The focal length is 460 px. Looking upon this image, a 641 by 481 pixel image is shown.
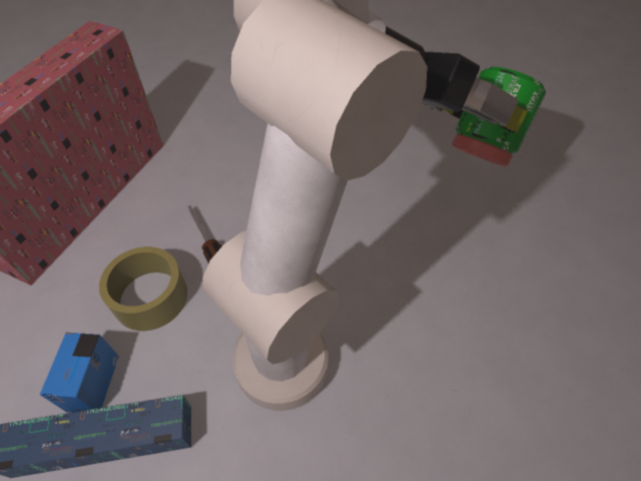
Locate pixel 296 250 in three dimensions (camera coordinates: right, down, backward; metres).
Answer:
(-0.017, 0.007, -0.331)

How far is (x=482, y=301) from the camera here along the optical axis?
59.6cm

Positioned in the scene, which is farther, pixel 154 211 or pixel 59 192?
pixel 154 211

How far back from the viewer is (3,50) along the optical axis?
3.017 ft

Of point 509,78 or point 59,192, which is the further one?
point 59,192

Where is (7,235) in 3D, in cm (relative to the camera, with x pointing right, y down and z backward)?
(-37.1, -0.5, -54.4)

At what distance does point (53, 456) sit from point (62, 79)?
1.353ft

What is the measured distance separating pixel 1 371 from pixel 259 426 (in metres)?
0.312

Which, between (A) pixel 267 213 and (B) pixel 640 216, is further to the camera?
(B) pixel 640 216

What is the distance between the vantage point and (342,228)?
664 millimetres

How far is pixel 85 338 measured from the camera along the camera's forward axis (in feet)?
1.623

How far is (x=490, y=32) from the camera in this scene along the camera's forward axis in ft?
3.200

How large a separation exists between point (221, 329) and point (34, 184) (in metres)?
0.285

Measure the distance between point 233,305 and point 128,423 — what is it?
20.2 centimetres

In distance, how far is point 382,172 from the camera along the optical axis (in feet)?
2.396

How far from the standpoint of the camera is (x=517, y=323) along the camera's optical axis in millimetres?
578

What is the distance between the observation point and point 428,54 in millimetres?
446

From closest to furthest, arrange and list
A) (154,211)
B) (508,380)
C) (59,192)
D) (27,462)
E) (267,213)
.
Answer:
(267,213) → (27,462) → (508,380) → (59,192) → (154,211)

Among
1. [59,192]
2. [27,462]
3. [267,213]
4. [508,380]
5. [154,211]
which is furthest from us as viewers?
[154,211]

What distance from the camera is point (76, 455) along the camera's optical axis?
44.7cm

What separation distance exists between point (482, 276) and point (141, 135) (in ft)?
1.770

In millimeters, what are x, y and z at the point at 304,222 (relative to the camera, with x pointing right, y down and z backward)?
(-11, -12, -315)

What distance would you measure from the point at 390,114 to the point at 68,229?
53.2 cm
